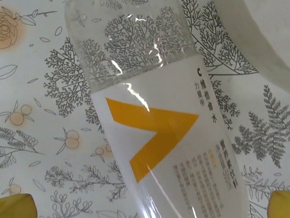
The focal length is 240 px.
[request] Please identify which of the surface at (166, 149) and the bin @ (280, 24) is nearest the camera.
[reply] The surface at (166, 149).
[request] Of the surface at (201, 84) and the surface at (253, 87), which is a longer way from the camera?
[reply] The surface at (253, 87).
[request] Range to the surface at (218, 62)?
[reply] 16.4 cm.
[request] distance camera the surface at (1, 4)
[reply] 17.4 cm.
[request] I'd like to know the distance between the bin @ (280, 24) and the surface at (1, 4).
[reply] 19.8 cm.
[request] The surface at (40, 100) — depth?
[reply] 18.1 cm.
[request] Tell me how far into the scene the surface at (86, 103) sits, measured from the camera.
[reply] 17.8 cm.
